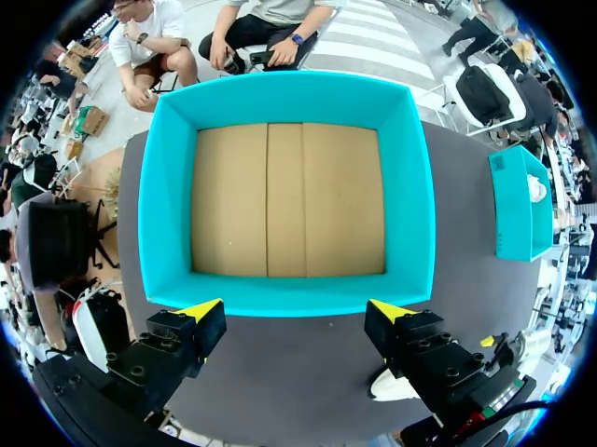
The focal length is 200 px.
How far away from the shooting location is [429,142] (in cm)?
34.0

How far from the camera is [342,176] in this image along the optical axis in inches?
13.11

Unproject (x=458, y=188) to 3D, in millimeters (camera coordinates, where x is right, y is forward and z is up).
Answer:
(381, 342, 94)

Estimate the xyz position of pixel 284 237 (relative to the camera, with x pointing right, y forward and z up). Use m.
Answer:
(-0.019, 0.332, -0.016)

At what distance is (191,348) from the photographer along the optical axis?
0.216 ft

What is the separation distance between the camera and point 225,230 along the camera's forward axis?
33.0 cm

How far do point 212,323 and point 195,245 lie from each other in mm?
278

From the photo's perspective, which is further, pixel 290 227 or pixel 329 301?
pixel 290 227

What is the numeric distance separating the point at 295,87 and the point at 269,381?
1.812 ft

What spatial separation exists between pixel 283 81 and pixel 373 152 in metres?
0.212

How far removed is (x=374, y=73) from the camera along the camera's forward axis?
3.642 feet

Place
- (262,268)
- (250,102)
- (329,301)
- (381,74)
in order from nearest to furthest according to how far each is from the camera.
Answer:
(329,301) → (250,102) → (262,268) → (381,74)

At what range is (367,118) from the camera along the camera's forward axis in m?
0.300

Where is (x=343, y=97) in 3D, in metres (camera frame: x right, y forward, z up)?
(0.071, 0.244, 0.198)

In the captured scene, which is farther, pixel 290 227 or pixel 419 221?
pixel 290 227

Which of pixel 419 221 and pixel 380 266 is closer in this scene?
pixel 419 221

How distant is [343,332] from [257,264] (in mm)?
214

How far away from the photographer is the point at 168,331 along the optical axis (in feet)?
0.204

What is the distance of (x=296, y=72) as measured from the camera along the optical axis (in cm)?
19.5

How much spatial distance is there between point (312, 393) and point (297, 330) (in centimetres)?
19.6

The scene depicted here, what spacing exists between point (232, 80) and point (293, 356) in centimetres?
48.3

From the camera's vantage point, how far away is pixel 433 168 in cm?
34.1

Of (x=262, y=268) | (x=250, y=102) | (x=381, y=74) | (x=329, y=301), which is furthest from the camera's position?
(x=381, y=74)
